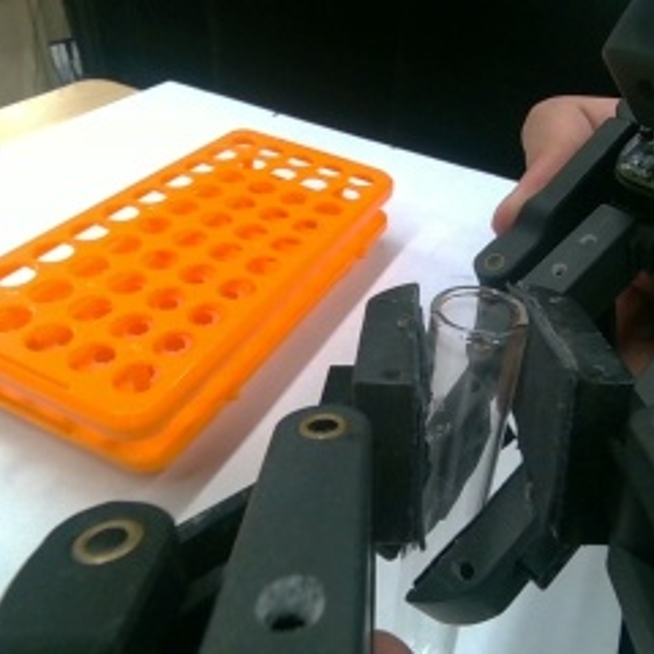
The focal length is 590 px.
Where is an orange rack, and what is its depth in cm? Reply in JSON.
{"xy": [110, 331], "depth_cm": 24.8}
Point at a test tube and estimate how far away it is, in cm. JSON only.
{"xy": [489, 350], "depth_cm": 8.4}
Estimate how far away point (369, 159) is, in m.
0.503
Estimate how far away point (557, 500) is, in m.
0.082
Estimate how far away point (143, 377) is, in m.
0.236
